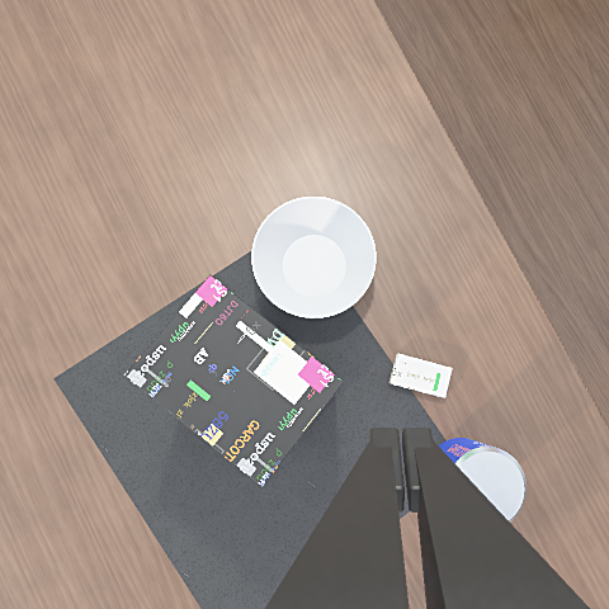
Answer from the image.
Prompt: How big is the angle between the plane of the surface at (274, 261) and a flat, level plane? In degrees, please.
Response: 58

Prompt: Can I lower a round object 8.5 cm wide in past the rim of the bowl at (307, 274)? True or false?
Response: true

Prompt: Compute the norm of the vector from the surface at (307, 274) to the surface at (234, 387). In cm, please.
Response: 25.5

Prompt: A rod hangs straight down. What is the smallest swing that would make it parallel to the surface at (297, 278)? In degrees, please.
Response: 90

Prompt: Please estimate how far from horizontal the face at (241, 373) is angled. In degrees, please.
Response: 0

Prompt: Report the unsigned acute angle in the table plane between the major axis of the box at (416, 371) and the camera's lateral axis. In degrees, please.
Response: 15

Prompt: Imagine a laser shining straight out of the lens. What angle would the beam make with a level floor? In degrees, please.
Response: 82

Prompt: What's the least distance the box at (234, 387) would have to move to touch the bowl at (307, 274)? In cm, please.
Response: 2.3

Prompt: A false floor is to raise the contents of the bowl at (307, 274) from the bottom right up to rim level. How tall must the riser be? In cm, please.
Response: 4.8

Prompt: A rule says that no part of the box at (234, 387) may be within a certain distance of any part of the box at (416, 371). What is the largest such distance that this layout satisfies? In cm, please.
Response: 6.0

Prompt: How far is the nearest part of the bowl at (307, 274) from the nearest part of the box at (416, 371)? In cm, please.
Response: 7.9

